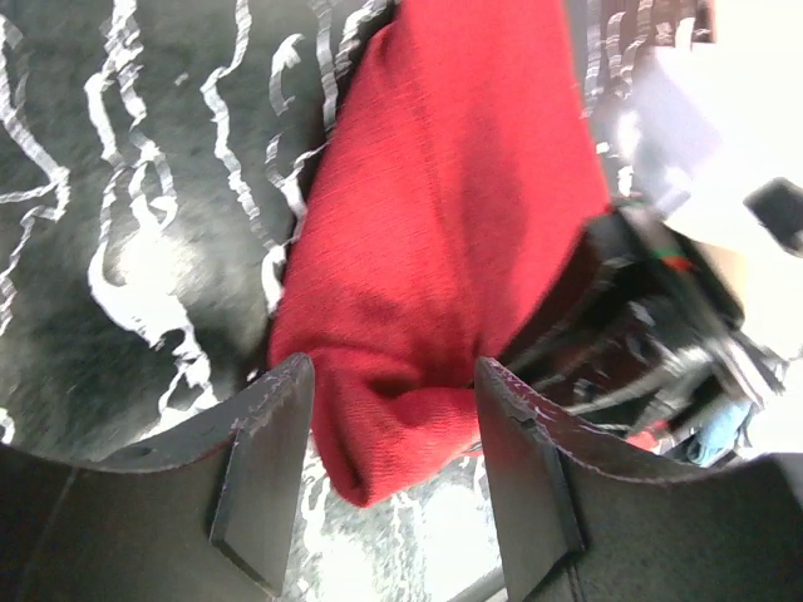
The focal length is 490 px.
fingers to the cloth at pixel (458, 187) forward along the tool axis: 0.103 metres
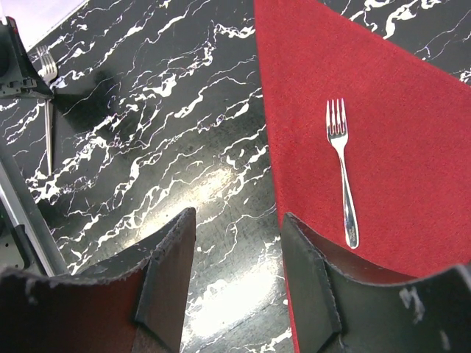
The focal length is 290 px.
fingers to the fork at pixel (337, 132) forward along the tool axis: 0.218 metres
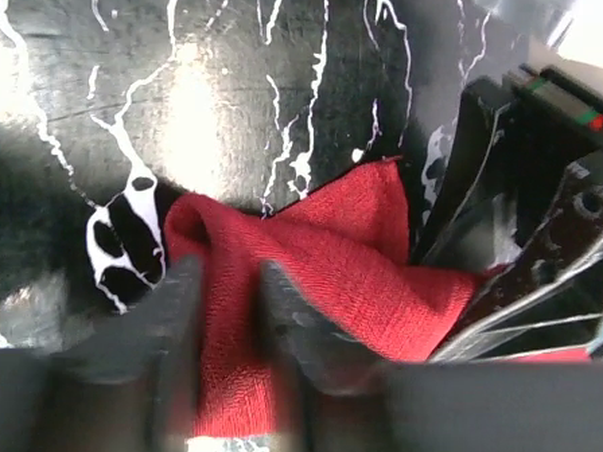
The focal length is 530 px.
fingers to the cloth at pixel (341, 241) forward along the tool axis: 0.032 metres
